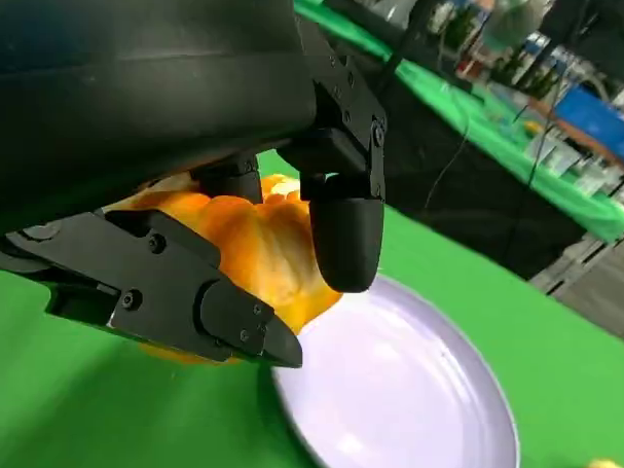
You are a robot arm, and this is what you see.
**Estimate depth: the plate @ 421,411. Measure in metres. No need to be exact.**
Around 0.29 metres.

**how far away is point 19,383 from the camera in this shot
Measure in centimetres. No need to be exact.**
The camera is 19 centimetres from point 19,383.

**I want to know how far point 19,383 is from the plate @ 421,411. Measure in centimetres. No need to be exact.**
About 25 centimetres, straight-line.

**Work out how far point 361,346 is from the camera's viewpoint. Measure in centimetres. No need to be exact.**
Depth: 31 centimetres.

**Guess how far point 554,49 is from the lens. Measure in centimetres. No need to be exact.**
Somewhere near 222 centimetres.

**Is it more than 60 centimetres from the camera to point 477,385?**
No

